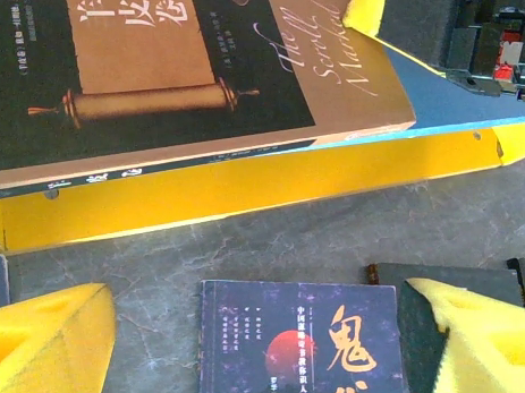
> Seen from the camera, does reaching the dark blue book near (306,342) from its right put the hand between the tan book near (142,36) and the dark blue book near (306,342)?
no
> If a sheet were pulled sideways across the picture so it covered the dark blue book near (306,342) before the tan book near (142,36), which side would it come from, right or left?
right
